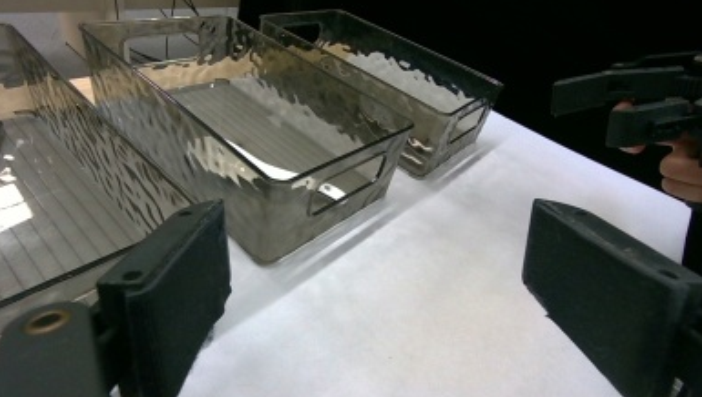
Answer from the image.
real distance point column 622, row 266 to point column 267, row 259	22.8 centimeters
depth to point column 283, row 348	23.2 centimeters
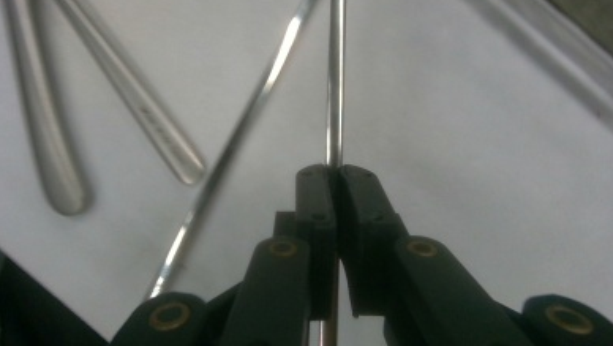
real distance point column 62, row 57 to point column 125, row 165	5.4 centimeters
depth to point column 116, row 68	14.5 centimeters
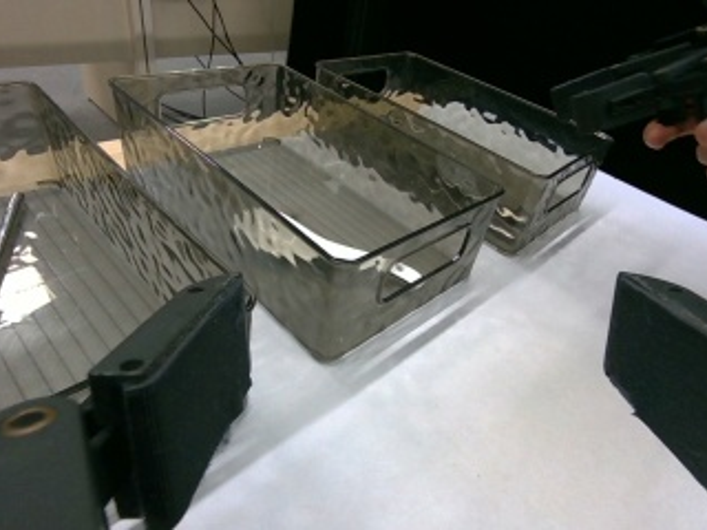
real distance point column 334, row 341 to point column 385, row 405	4.5 centimeters
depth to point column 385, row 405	26.2 centimeters
